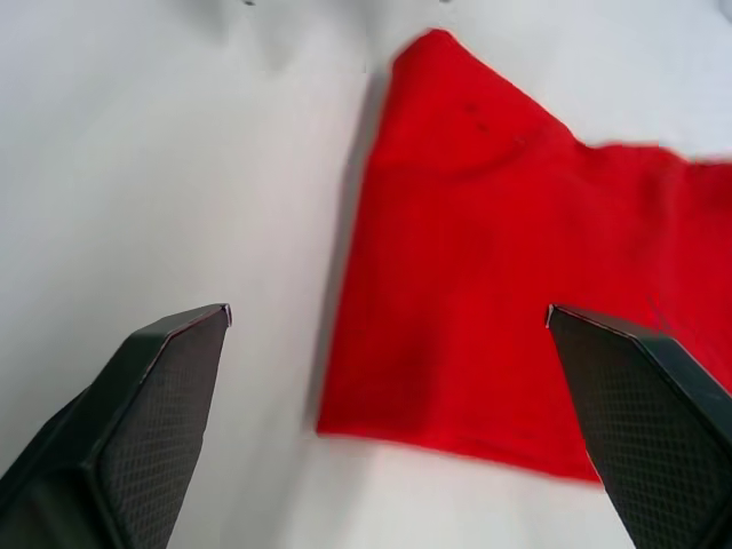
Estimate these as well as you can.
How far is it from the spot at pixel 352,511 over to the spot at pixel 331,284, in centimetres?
Roughly 6 cm

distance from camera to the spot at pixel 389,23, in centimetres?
Roughly 20 cm

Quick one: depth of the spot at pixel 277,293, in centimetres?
Roughly 13 cm

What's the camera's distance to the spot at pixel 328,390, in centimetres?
Roughly 13 cm

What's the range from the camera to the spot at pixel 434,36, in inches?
Roughly 8 in

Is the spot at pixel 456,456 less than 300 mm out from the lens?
Yes

